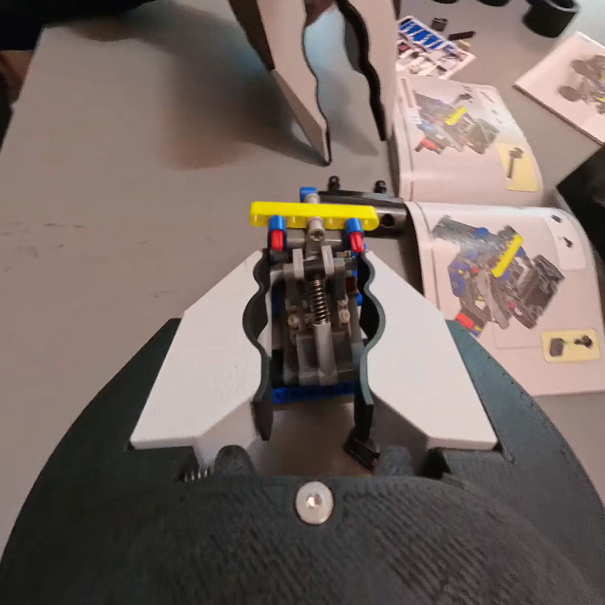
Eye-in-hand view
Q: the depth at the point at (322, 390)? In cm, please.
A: 14.7 cm or so.
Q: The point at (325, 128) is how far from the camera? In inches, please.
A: It's roughly 7.8 in from the lens.
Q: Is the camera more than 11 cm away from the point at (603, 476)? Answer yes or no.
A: Yes
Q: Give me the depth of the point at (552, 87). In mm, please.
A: Its depth is about 270 mm.
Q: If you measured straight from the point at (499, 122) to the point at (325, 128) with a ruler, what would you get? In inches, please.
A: 5.9 in or so.
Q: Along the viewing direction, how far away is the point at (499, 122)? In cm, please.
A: Depth: 23.6 cm.
